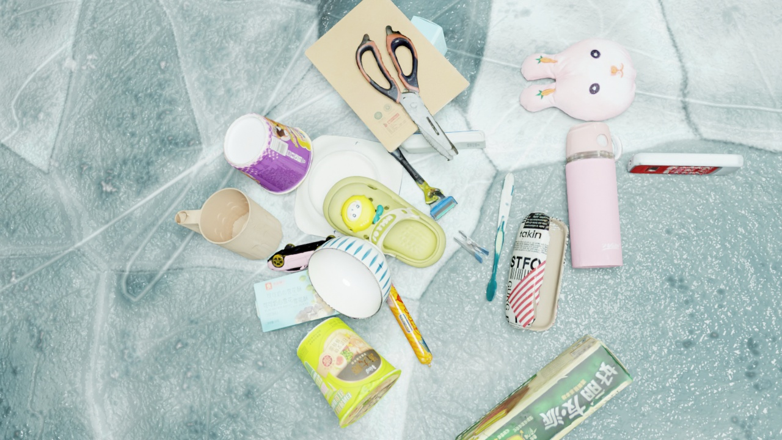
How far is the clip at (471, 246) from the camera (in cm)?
81.6
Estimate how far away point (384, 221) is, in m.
0.753
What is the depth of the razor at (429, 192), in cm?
84.2
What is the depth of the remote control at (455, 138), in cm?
83.1
